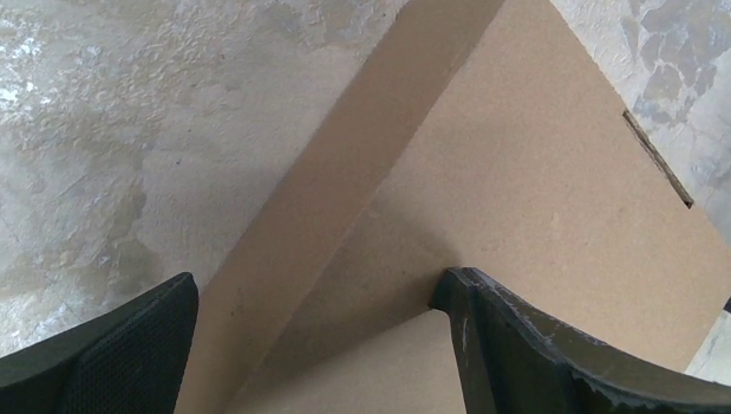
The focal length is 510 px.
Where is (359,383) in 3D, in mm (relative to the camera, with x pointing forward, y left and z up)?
(141, 2, -48)

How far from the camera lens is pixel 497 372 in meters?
0.118

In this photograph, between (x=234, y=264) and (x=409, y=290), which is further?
(x=234, y=264)

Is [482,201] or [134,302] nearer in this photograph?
[134,302]

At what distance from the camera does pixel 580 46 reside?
14.9 centimetres

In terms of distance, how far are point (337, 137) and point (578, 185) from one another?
0.079 metres

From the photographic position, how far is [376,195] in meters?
0.131

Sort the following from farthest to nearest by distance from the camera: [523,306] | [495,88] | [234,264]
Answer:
[234,264]
[495,88]
[523,306]

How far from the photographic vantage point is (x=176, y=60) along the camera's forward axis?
0.517ft

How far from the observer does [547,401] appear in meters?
0.091

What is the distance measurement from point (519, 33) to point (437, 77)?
0.025 m

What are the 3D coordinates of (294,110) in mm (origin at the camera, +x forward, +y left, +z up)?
(179, 25, 34)

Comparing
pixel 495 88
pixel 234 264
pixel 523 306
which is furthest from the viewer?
pixel 234 264

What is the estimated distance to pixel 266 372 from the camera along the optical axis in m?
0.127

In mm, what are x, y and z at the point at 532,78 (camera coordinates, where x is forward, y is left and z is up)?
(144, -47, 37)

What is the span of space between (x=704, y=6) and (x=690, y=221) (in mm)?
146

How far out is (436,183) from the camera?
13.8cm

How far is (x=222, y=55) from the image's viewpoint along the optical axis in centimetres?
16.3

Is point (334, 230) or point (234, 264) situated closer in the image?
point (334, 230)

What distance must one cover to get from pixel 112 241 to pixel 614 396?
0.148 m

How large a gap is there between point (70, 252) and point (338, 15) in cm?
11.9

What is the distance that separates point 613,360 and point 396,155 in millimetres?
70

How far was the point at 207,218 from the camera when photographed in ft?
0.570
